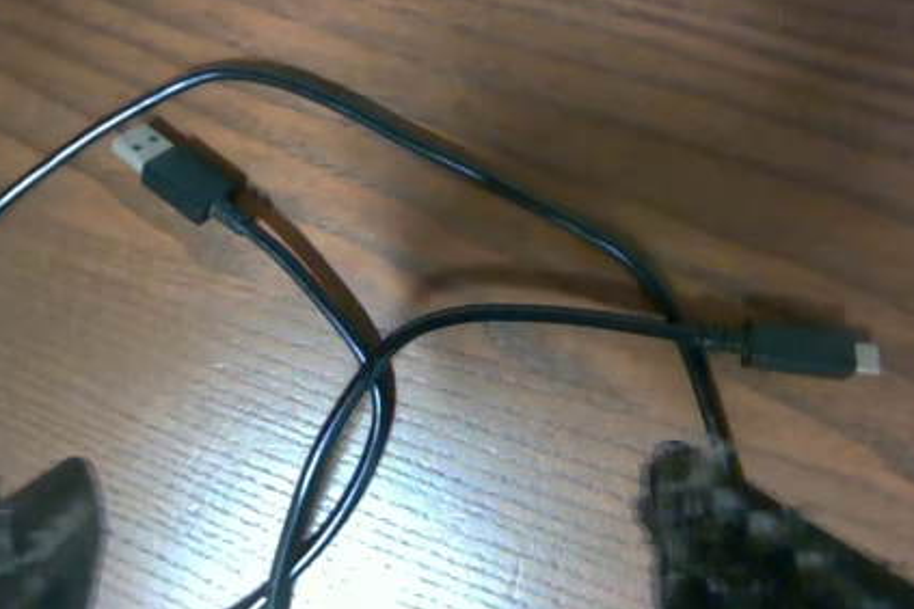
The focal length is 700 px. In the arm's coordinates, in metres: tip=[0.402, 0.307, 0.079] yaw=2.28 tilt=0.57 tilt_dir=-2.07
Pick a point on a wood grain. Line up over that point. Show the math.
Wood grain: pixel (742, 61)
Where the gripper would land: (428, 445)
Error right in the image: about 0.074 m
Error up in the image: about 0.091 m
Image right, in the arm's axes = (cos(yaw), sin(yaw)) = (cos(2.28), sin(2.28)) = (-0.651, 0.759)
Image up, in the arm's axes = (-sin(yaw), cos(yaw)) = (-0.759, -0.651)
Move = error right * image right + error up * image up = 0.074 * (-0.651, 0.759) + 0.091 * (-0.759, -0.651) = (-0.117, -0.003) m
New position = tip + move = (0.402, 0.307) + (-0.117, -0.003) = (0.285, 0.304) m
Length of the move = sqrt((-0.117)^2 + (-0.003)^2) = 0.117 m
Lined up already (within 0.02 m)? 0.117 >= 0.02, so no
